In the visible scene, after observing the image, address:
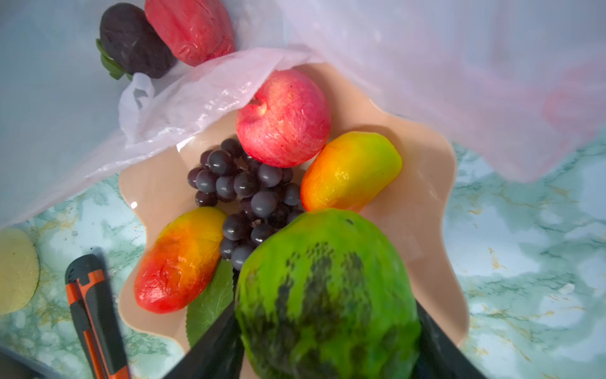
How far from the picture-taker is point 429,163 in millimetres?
131

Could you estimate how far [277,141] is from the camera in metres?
0.12

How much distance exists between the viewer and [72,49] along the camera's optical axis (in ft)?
0.89

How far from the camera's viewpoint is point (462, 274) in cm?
17.7

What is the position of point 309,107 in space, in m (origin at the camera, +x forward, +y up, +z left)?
(0.121, 0.041, 0.006)

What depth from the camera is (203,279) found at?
0.528 feet

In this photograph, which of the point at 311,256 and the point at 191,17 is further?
the point at 191,17

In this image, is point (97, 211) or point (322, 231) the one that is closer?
point (322, 231)

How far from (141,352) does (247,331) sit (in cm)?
27.4

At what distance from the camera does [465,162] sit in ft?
0.59

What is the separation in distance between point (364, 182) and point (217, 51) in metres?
0.18

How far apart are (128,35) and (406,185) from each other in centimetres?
27.6

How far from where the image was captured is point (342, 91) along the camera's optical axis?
0.14 metres

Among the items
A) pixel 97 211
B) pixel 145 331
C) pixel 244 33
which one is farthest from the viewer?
pixel 97 211

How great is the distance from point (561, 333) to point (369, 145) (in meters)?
0.21

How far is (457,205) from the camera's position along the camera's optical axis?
0.590ft

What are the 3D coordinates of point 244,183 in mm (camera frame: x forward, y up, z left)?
(154, 1, 55)

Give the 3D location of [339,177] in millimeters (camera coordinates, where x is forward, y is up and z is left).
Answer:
(132, 4, -13)

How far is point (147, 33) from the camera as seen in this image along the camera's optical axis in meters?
0.20

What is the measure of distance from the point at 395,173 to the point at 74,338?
0.40 meters

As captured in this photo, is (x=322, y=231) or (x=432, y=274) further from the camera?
(x=432, y=274)

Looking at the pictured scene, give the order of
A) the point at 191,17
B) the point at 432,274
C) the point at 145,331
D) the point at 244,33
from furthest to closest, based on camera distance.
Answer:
the point at 244,33 > the point at 191,17 > the point at 145,331 > the point at 432,274

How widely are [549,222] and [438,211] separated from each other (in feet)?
0.37
